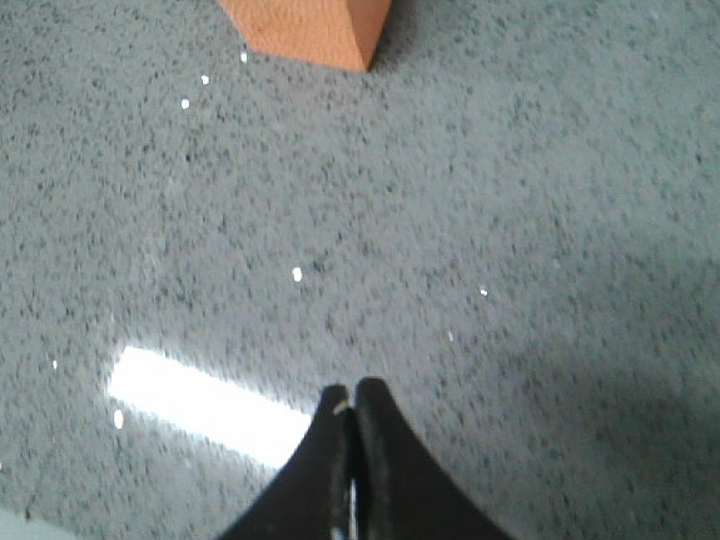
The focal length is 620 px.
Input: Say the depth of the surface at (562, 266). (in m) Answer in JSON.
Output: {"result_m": 0.250}
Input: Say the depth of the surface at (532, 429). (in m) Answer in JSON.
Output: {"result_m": 0.240}
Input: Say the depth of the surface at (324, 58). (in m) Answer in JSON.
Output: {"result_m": 0.277}
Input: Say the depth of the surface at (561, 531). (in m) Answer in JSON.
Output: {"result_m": 0.232}
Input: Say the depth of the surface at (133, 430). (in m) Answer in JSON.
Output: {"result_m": 0.268}
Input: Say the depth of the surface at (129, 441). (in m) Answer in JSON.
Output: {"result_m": 0.267}
